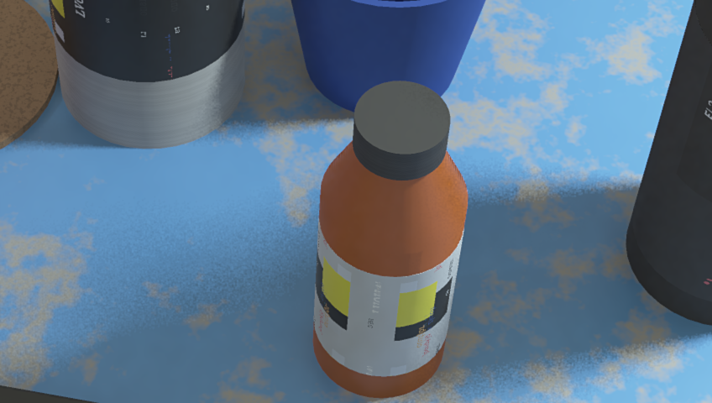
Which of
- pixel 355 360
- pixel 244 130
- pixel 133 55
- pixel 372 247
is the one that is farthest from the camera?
pixel 244 130

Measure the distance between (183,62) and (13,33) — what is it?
0.336 feet

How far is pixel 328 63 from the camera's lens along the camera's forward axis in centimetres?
67.2

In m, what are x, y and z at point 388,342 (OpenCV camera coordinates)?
(0.011, 0.048, 0.582)

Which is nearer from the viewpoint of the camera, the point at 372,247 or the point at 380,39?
the point at 372,247

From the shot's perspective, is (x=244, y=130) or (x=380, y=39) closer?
(x=380, y=39)

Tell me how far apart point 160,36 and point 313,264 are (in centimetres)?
10.4

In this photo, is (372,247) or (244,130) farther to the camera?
(244,130)

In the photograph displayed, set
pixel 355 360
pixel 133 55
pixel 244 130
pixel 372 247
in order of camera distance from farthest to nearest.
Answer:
pixel 244 130 > pixel 133 55 > pixel 355 360 > pixel 372 247

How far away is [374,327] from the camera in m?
0.58

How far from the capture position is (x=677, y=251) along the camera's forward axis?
616mm

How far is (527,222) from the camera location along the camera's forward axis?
66.4 centimetres

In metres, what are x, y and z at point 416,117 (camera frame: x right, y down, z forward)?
(0.019, -0.026, 0.526)

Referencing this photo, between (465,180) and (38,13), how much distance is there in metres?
0.20

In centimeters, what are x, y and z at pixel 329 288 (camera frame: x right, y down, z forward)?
(-0.9, 3.0, 57.5)

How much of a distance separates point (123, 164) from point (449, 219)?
17.8cm

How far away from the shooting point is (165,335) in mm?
624

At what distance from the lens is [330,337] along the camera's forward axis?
1.954ft

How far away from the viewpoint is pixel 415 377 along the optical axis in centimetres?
60.7

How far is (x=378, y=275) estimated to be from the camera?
55.2 cm

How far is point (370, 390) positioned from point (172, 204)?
115 millimetres

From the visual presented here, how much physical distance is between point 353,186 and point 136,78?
14.2cm

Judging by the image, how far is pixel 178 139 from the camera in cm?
67.7
